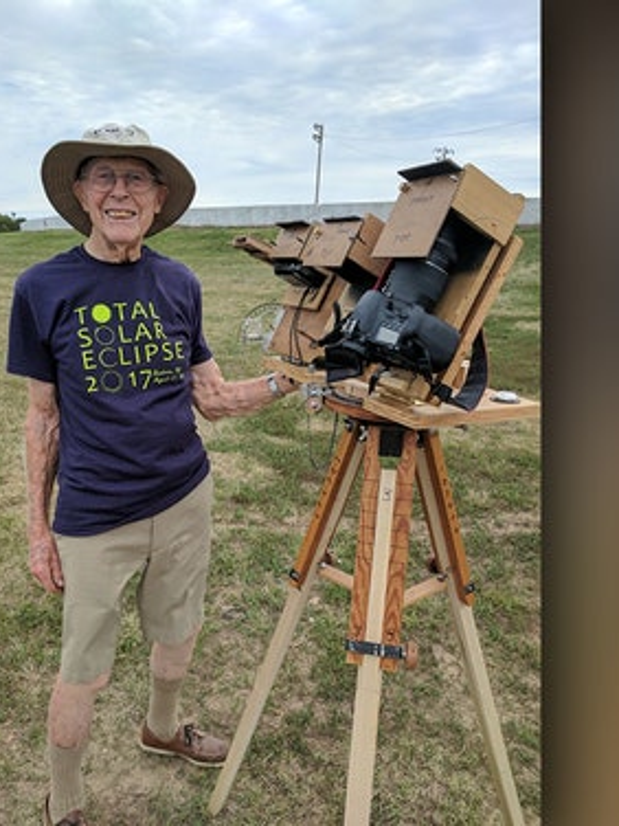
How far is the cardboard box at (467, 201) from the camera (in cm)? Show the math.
Edge pixels: (384, 225), (525, 203)
True size ≈ 27.1 cm
Size in the image = √((525 - 384)² + (225 - 203)²) = 143 px
Focal length ≈ 690 px
Distance from the camera = focal length · true size / size in the image = 690 · 27.1 / 143 = 130.8 cm
